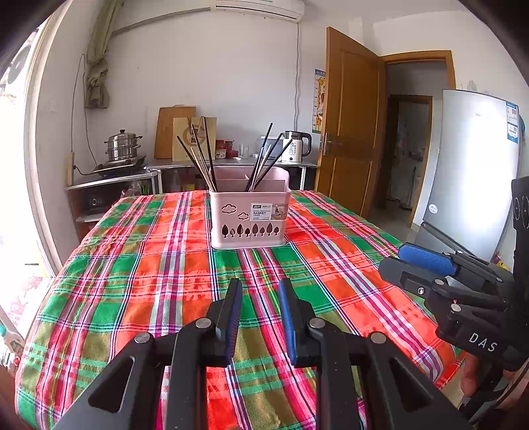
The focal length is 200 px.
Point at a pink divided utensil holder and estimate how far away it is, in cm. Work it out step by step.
Location: (245, 220)
Edges: (211, 207), (287, 207)
Apparent span = 287 − 211 = 76 px
Actual span ≈ 13.7 cm
Distance = focal length × actual span / apparent span = 200 × 13.7 / 76 = 36.1 cm
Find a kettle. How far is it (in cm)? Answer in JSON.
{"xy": [293, 155], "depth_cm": 133.8}
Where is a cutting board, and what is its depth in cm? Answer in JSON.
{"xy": [168, 114], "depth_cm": 129.9}
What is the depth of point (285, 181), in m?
0.391
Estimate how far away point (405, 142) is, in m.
2.791
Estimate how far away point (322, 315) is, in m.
0.247
